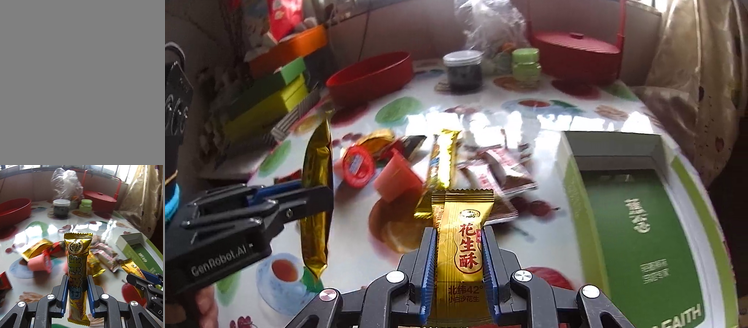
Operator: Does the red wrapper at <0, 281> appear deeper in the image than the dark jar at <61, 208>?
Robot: No
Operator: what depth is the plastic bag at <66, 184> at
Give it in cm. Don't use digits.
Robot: Thirty-nine centimetres
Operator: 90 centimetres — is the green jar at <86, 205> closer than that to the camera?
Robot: Yes
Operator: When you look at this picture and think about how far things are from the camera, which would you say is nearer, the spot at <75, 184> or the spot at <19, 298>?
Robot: The spot at <19, 298>
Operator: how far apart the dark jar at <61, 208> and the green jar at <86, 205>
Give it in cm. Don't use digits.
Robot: Twelve centimetres
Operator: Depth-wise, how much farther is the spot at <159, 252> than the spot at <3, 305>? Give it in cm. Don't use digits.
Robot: Sixteen centimetres
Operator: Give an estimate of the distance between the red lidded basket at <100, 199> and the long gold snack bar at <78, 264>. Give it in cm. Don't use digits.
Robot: Forty-five centimetres
